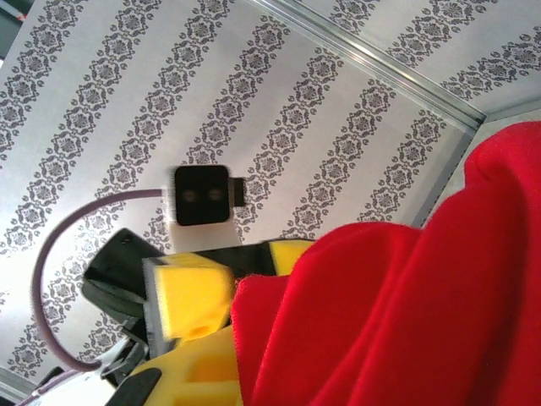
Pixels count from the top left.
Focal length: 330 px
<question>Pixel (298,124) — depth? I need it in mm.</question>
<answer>732 mm</answer>
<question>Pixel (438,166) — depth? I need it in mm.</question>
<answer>745 mm</answer>
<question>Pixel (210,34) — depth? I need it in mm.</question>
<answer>711 mm</answer>
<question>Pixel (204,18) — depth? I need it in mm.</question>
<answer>707 mm</answer>
